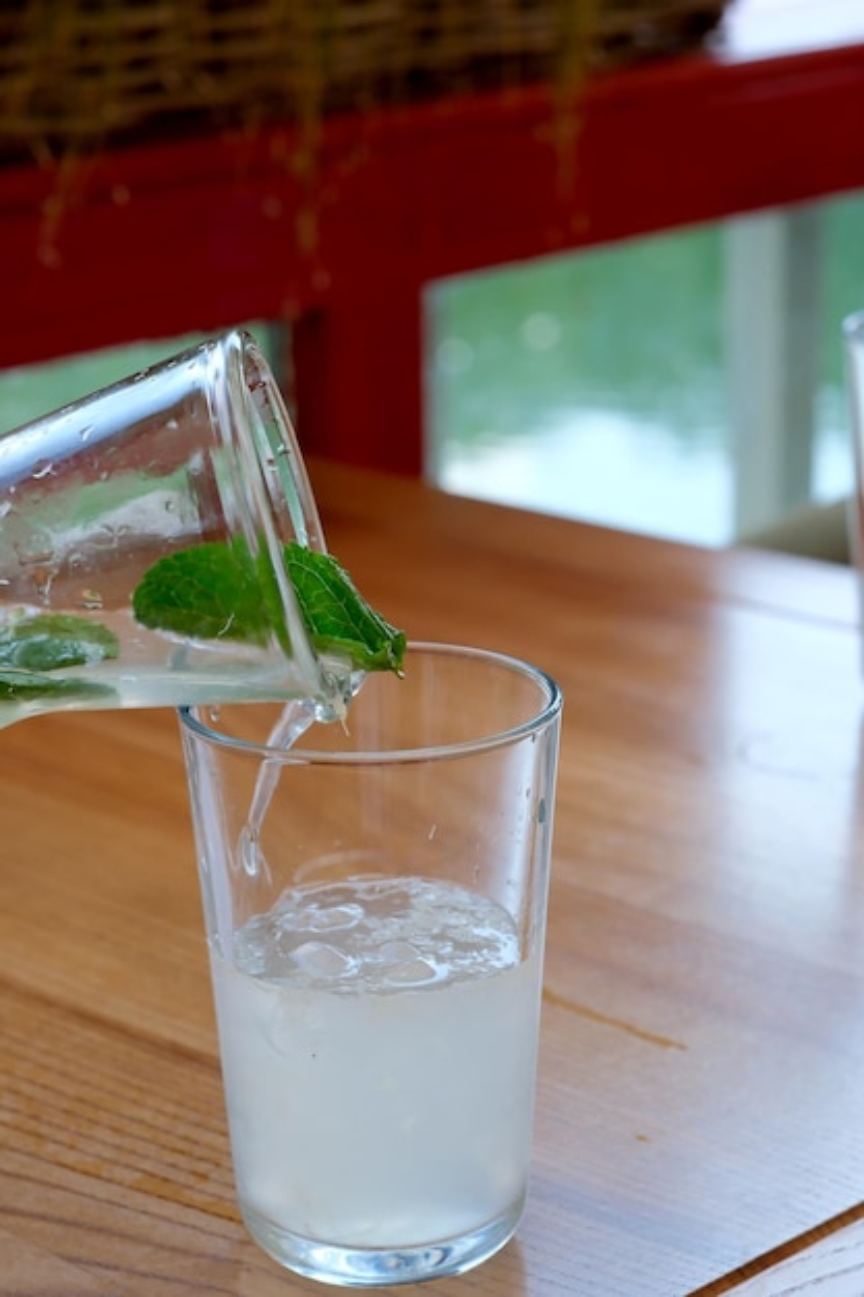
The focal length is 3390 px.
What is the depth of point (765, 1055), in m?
0.822
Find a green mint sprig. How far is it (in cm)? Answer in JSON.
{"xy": [255, 608], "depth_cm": 66.4}
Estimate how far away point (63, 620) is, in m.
0.699
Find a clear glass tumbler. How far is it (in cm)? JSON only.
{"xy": [380, 962], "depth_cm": 70.6}
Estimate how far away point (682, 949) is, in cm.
88.2
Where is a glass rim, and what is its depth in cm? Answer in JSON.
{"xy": [415, 753], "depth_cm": 69.3}
